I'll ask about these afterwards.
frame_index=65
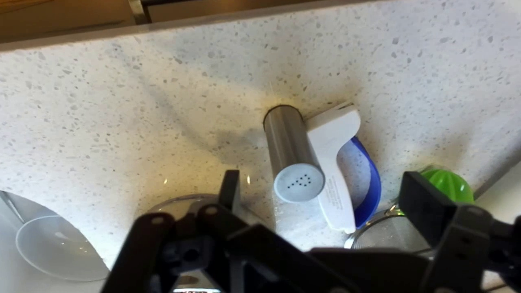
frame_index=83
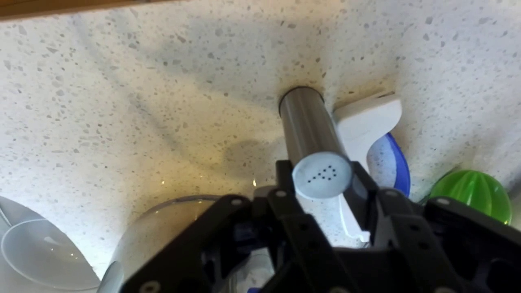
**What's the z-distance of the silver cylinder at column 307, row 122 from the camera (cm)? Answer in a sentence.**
The silver cylinder at column 307, row 122 sits about 17.4cm away.

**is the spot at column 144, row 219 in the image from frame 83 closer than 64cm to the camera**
yes

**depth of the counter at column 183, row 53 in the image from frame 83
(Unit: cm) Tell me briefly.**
Maybe 19.5cm.

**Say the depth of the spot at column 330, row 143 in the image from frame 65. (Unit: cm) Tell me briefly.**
Depth: 24.8cm.

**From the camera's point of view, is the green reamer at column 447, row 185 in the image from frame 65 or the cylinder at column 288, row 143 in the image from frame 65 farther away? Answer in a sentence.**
I think the green reamer.

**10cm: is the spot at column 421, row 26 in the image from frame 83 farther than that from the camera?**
yes

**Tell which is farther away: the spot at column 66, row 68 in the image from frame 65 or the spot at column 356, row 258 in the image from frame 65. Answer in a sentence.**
The spot at column 66, row 68 in the image from frame 65 is the more distant one.

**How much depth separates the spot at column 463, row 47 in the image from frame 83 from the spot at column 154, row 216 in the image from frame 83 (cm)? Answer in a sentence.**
I'd say 4.5cm.

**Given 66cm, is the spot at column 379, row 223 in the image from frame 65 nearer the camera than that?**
yes

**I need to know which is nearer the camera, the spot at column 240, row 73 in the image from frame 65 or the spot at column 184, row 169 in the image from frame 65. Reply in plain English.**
The spot at column 240, row 73 in the image from frame 65.

